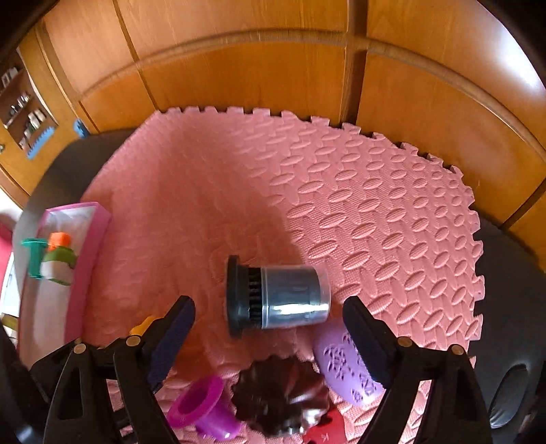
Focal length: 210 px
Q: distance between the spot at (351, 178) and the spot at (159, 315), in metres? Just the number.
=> 0.239
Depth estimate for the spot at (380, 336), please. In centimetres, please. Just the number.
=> 7.3
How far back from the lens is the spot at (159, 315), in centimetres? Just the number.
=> 16.4
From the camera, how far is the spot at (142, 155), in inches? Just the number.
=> 10.5
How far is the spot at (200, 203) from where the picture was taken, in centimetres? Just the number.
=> 21.3
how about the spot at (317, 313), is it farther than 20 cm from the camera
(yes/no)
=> no
